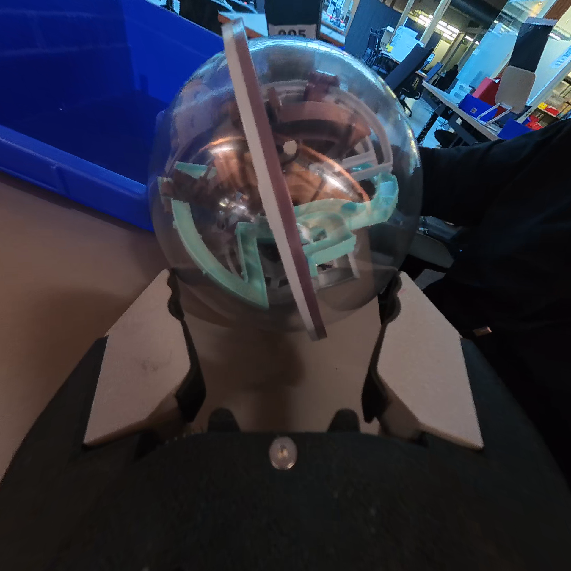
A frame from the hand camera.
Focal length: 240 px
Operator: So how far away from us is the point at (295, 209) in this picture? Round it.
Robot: Looks like 9 cm.
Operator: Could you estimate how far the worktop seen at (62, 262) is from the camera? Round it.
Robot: The depth is 17 cm.
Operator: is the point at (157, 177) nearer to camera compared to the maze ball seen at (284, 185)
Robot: No.
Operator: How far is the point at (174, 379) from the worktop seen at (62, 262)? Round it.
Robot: My estimate is 17 cm.
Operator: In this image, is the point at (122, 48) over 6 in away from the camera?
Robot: Yes.
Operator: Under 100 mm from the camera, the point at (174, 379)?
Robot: Yes.
